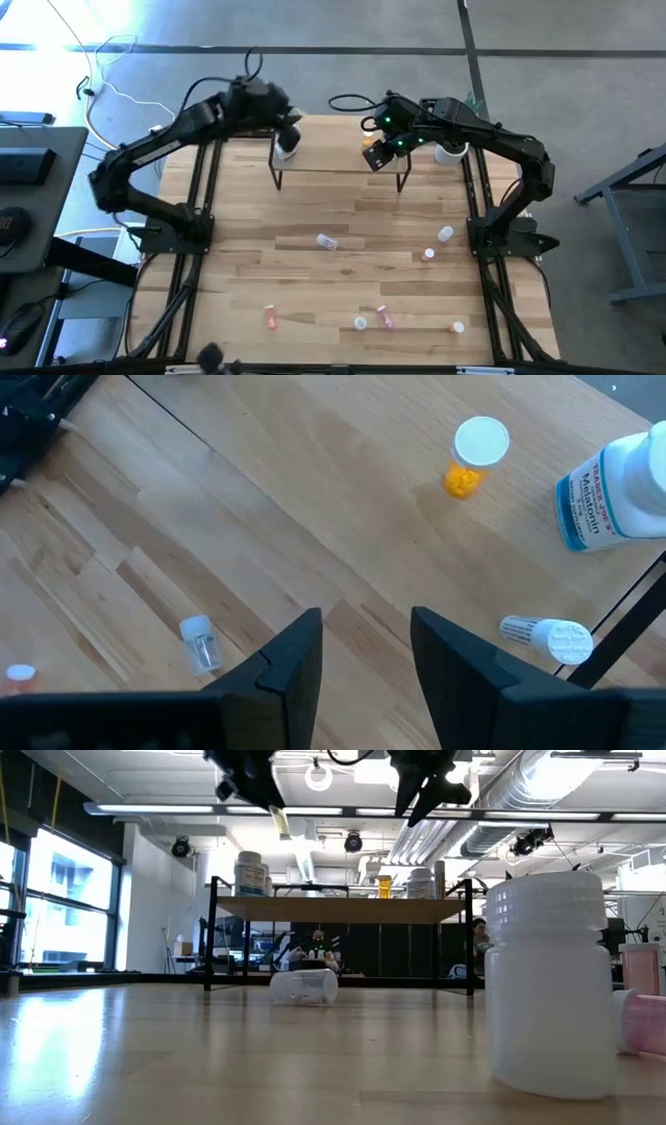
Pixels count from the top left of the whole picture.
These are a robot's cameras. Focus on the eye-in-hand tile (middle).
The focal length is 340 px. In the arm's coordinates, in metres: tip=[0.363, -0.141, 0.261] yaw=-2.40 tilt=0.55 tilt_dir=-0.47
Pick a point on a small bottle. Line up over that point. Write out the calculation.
Small bottle: at (546, 634)
Going straight down, the gripper lands at: (400, 616)
Offset right in the image ≈ 0.071 m
Offset up in the image ≈ -0.007 m
Image right, in the arm's axes = (cos(yaw), sin(yaw)) = (cos(-2.40), sin(-2.40)) = (-0.737, -0.675)
Image up, in the arm's axes = (-sin(yaw), cos(yaw)) = (0.675, -0.737)
Move = offset right × image right + offset up × image up = 0.071 × (-0.737, -0.675) + (-0.007) × (0.675, -0.737) = (-0.057, -0.043) m
Goal = tip + move = (0.363, -0.141) + (-0.057, -0.043) = (0.306, -0.184) m
Length of the move = √((-0.057)² + (-0.043)²) = 0.071 m
Lined up before moving (within 0.02 m)? 0.071 ≥ 0.02, so no
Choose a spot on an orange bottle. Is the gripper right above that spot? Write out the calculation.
Orange bottle: at (474, 459)
Going straight down, the gripper lands at: (400, 616)
Offset right in the image ≈ 0.046 m
Offset up in the image ≈ 0.078 m
Image right, in the arm's axes = (cos(yaw), sin(yaw)) = (cos(-2.40), sin(-2.40)) = (-0.737, -0.675)
Image up, in the arm's axes = (-sin(yaw), cos(yaw)) = (0.675, -0.737)
Move = offset right × image right + offset up × image up = 0.046 × (-0.737, -0.675) + 0.078 × (0.675, -0.737) = (0.019, -0.089) m
Goal = tip + move = (0.363, -0.141) + (0.019, -0.089) = (0.382, -0.230) m
Length of the move = √(0.019² + (-0.089)²) = 0.091 m
Lined up (within 0.02 m)? 0.091 ≥ 0.02, so no
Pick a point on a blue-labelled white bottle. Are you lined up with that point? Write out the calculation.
Blue-labelled white bottle: at (614, 480)
Going straight down, the gripper lands at: (400, 616)
Offset right in the image ≈ 0.108 m
Offset up in the image ≈ 0.064 m
Image right, in the arm's axes = (cos(yaw), sin(yaw)) = (cos(-2.40), sin(-2.40)) = (-0.737, -0.675)
Image up, in the arm's axes = (-sin(yaw), cos(yaw)) = (0.675, -0.737)
Move = offset right × image right + offset up × image up = 0.108 × (-0.737, -0.675) + 0.064 × (0.675, -0.737) = (-0.036, -0.120) m
Goal = tip + move = (0.363, -0.141) + (-0.036, -0.120) = (0.327, -0.261) m
Length of the move = √((-0.036)² + (-0.120)²) = 0.125 m
Lined up (within 0.02 m)? 0.125 ≥ 0.02, so no
